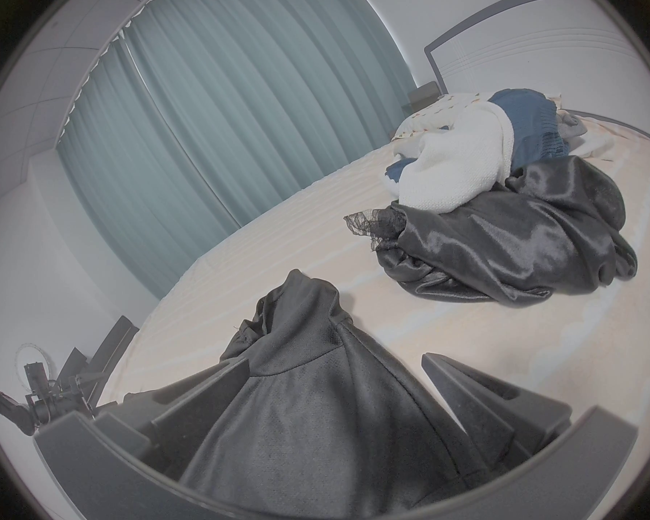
Weighing the surface at (350,158) against the surface at (176,234) for camera distance, the nearer is the surface at (350,158).
Looking through the camera, the surface at (234,256) is about 0.62 m away.
Measured from the camera, the surface at (431,274) is 0.14 m away.
The surface at (164,283) appears at a camera distance of 1.79 m.
Measured from the camera, the surface at (174,235) is 1.50 m away.
The surface at (255,132) is at a depth of 1.13 m.
The straight-line distance between the surface at (350,158) and the surface at (176,234) is 1.67 m.
The surface at (255,132) and the surface at (164,283) sit about 1.92 m from each other.
